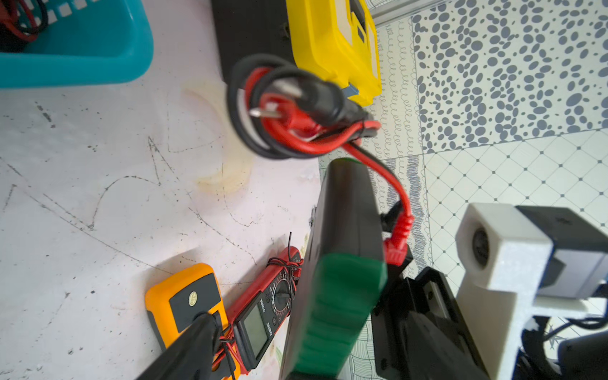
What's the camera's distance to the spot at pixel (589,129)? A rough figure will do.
46 cm or so.

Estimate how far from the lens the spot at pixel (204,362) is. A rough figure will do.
Close to 9 cm.

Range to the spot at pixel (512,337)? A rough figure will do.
I'd estimate 11 cm.

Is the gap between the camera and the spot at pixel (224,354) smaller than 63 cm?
Yes

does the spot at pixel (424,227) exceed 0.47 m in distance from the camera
Yes

